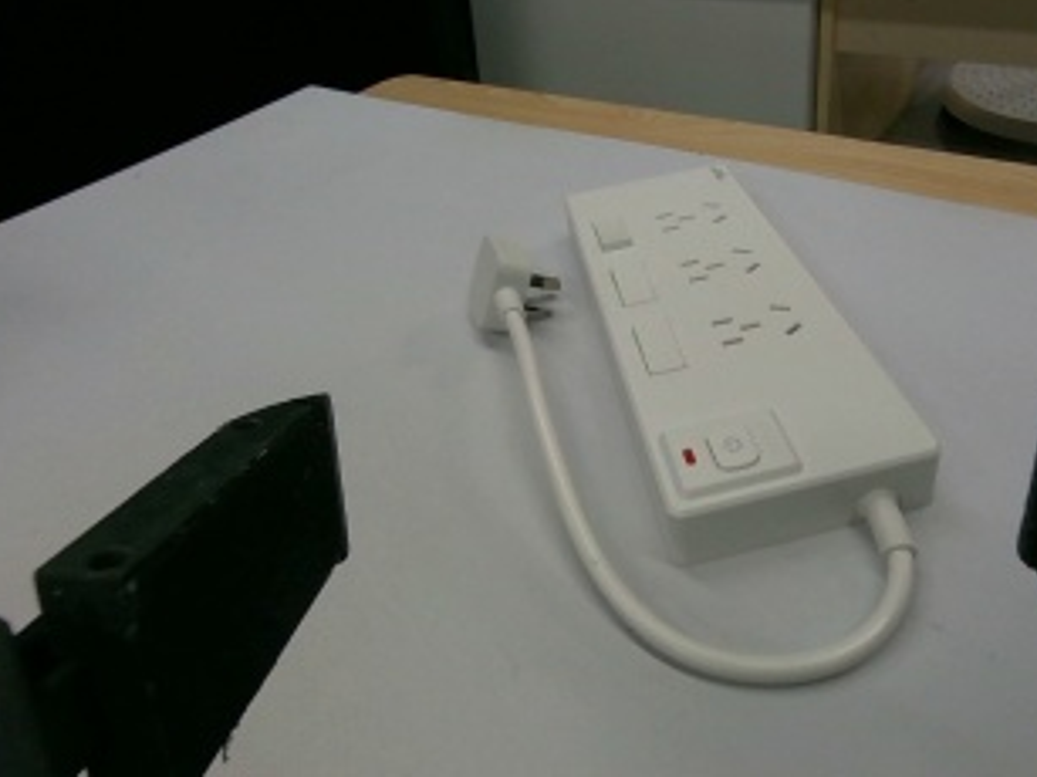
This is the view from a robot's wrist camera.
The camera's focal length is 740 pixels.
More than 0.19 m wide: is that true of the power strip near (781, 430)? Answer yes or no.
No.
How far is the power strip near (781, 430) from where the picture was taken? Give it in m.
0.231 m.
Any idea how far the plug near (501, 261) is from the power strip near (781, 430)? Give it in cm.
14.2 cm.
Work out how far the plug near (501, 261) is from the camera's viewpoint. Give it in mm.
309 mm.
